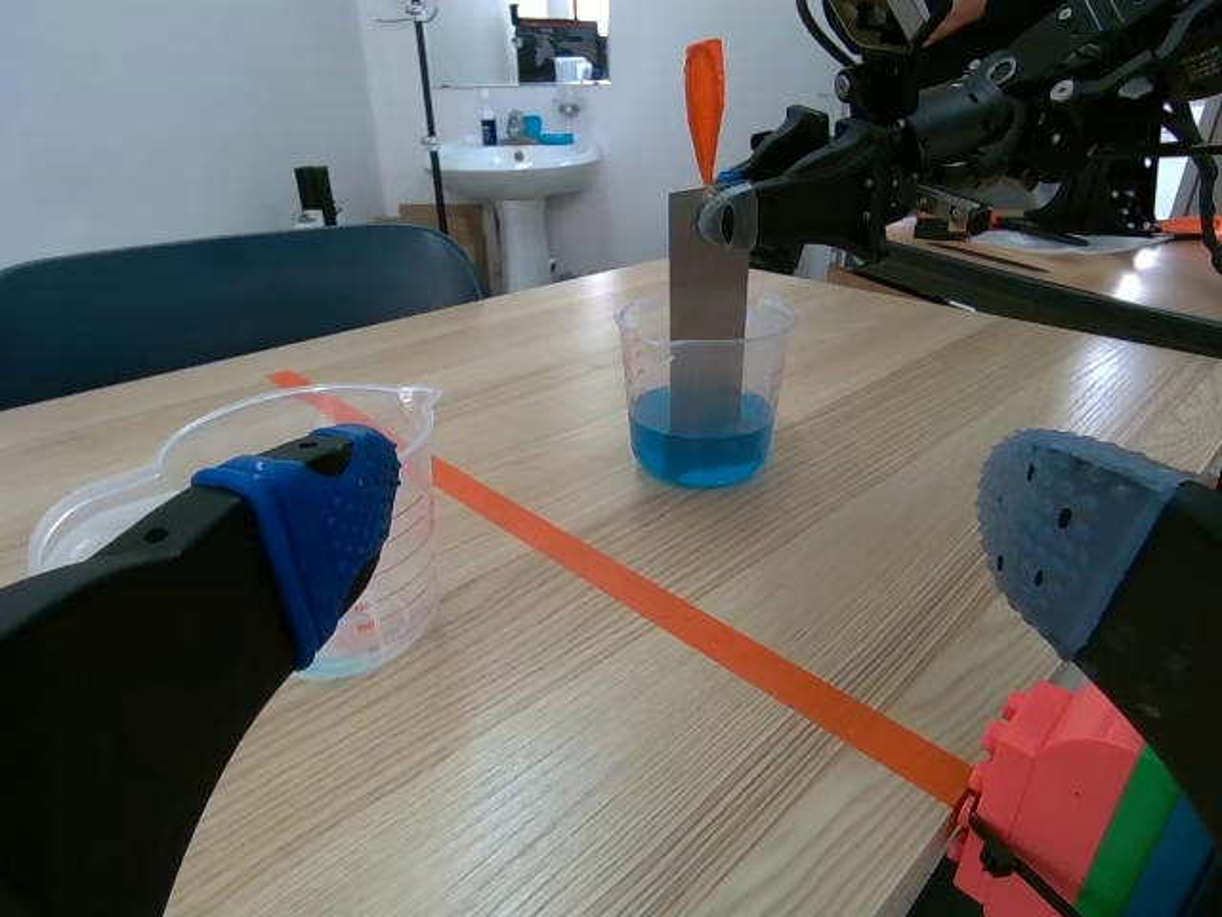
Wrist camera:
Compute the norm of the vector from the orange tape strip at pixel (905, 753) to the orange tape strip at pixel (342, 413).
235 mm.
